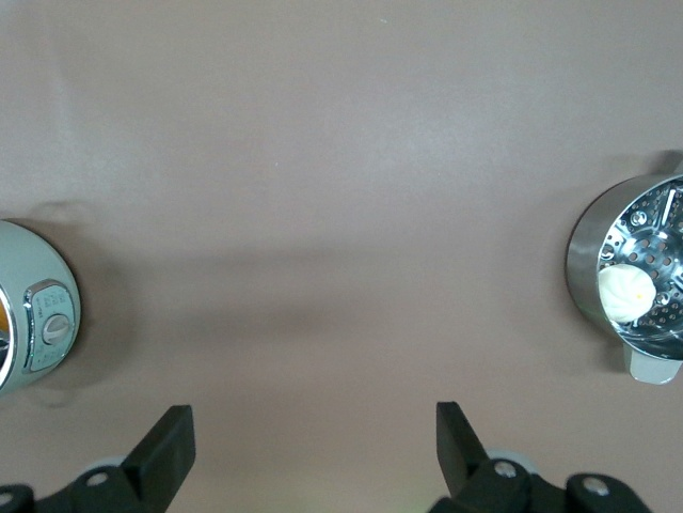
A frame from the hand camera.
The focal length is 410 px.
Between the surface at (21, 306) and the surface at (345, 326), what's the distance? 41.4 cm.
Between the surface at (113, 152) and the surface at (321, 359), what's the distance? 42.3 cm.
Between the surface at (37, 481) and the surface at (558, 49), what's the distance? 102.8 cm.
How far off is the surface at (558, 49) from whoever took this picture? 53.2 cm.
